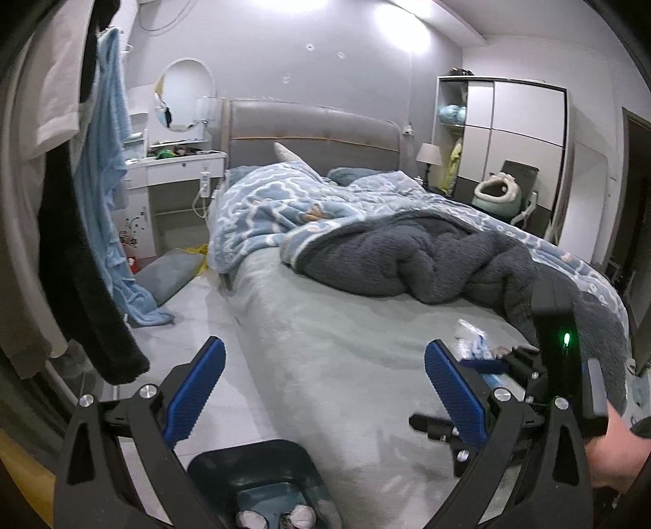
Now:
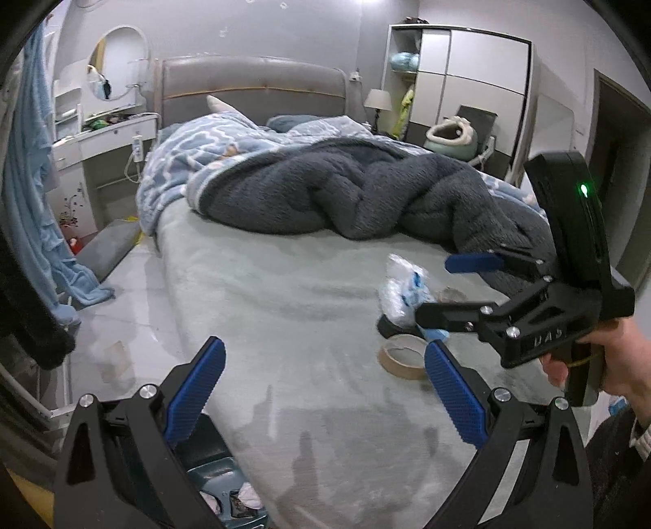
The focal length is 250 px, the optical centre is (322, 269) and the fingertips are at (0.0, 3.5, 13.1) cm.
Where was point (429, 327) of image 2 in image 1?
[485, 372]
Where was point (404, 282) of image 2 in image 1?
[472, 343]
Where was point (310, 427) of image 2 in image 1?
[398, 460]
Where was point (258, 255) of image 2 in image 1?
[354, 313]
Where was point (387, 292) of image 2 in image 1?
[459, 350]
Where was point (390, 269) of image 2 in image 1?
[458, 331]
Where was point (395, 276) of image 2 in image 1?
[463, 337]
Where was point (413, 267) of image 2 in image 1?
[476, 330]
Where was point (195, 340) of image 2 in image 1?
[305, 379]
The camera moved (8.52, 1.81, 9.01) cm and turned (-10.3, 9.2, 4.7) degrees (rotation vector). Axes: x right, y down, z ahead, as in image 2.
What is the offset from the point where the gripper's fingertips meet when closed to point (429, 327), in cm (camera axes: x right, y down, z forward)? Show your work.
Match in image 1: (485, 372)
Lens distortion: too large to triangulate
Estimated depth ≈ 14.5 cm
Right of the camera ≈ 6.8 cm
Down from the camera ≈ 3.7 cm
Offset = (right, down, depth) - fingertips = (6.8, 3.7, 14.5) - (0.0, 3.5, 13.1) = (6.8, 0.2, 1.4) cm
Between the fingers? no
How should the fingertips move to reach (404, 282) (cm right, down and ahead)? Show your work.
Match in image 1: (472, 343)
Lens distortion: too large to triangulate
Estimated depth ≈ 29.6 cm
Right of the camera ≈ 10.0 cm
Down from the camera ≈ 1.7 cm
Offset = (right, down, depth) - fingertips = (10.0, 1.7, 29.6) - (0.0, 3.5, 13.1) = (10.0, -1.8, 16.5) cm
Between the fingers? no
